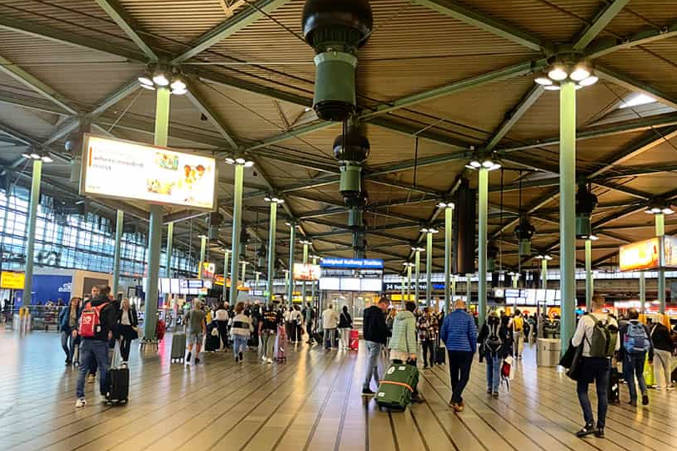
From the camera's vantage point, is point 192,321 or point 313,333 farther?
point 313,333

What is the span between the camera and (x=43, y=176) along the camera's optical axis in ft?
130

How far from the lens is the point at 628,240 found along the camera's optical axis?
4248 cm

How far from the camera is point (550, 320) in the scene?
127ft

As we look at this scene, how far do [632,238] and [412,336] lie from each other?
37.2 metres

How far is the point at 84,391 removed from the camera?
29.4ft

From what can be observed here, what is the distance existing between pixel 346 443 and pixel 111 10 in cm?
1044

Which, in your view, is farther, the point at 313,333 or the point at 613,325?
the point at 313,333

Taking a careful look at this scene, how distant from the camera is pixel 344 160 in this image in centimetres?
1664

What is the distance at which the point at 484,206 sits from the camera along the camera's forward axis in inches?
852

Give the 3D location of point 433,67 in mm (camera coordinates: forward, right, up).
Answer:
(15056, 2409, 3997)

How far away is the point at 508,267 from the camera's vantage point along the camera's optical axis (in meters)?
64.3

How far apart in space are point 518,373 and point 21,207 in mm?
39461

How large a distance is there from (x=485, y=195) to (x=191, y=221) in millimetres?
30096

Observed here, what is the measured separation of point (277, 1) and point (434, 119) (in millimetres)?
8986

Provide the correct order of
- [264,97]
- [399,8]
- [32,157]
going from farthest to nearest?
[32,157] → [264,97] → [399,8]

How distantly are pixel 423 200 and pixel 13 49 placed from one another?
20.0 metres

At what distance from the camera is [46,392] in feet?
30.5

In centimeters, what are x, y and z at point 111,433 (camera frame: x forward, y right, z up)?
(661, -254, -232)

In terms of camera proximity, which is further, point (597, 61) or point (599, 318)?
point (597, 61)

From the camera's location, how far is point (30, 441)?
6107mm

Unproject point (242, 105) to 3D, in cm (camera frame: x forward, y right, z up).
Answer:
(1921, -311, 388)

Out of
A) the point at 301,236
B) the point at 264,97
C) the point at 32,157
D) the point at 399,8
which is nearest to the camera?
the point at 399,8
